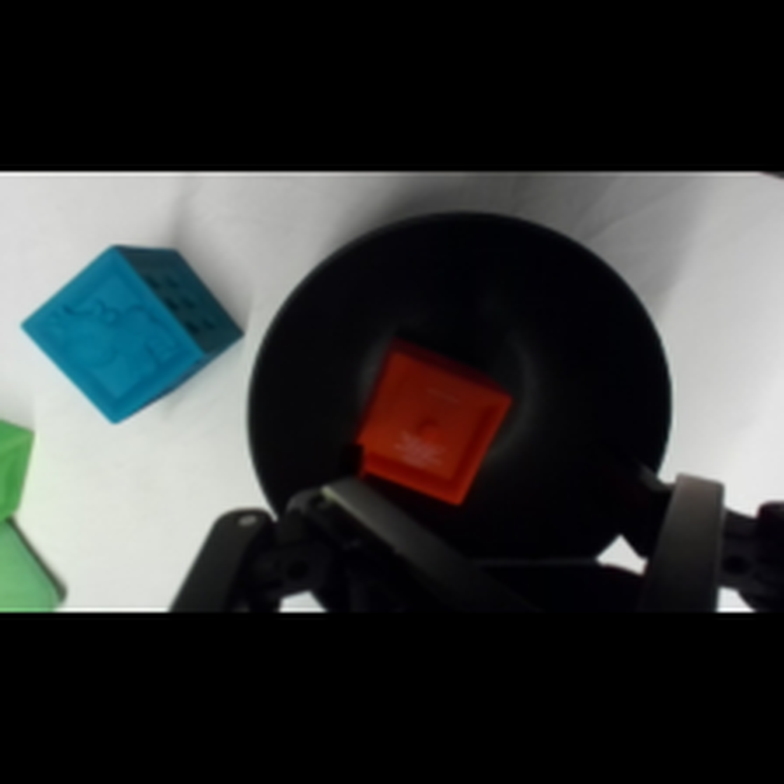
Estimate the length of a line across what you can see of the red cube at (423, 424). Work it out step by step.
Real size ≈ 5.7 cm
Endpoints: (371, 403), (484, 450)
Apparent size = √((484 − 371)² + (450 − 403)²) = 122 px
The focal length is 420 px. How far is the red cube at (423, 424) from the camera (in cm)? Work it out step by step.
Distance from the camera = focal length × real size ÷ apparent size = 420 × 5.7 ÷ 122 = 19.6 cm
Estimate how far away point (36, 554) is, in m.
0.264
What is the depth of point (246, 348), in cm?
23.1
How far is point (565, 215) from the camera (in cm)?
21.4
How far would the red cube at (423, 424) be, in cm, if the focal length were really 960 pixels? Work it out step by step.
Distance from the camera = focal length × real size ÷ apparent size = 960 × 5.7 ÷ 122 = 44.9 cm
